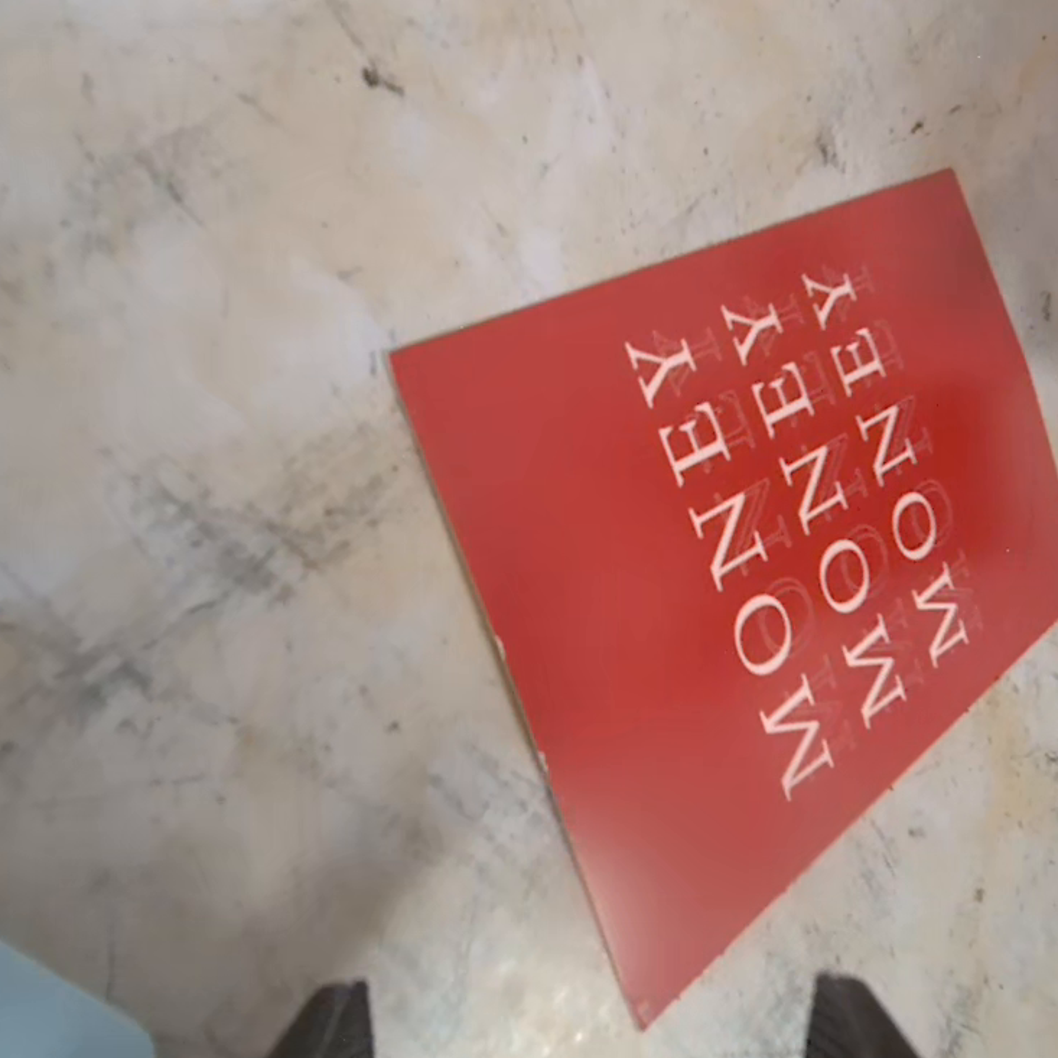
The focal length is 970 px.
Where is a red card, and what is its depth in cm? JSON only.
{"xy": [741, 456], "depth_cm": 16.0}
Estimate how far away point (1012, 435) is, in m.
0.21
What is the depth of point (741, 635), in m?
0.15
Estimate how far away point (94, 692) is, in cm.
10.1
